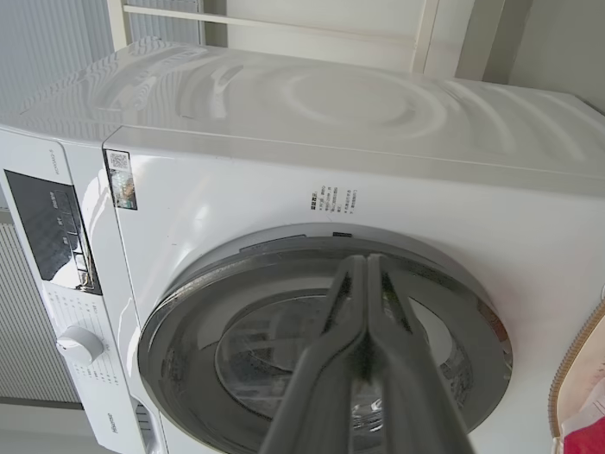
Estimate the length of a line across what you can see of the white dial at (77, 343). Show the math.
Physical size ≈ 5.6 cm
Opposite edges: (64, 330), (94, 360)
Size in pixels = √((94 - 64)² + (360 - 330)²) = 42 px
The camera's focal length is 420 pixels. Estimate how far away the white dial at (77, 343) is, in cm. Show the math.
Depth = focal length × physical size / size in pixels = 420 × 5.6 / 42 = 56.0 cm
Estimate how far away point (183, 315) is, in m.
0.468
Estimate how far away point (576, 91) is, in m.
0.806
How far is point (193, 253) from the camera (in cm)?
47.1
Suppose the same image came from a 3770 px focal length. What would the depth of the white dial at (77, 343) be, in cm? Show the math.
Depth = focal length × physical size / size in pixels = 3770 × 5.6 / 42 = 502.7 cm
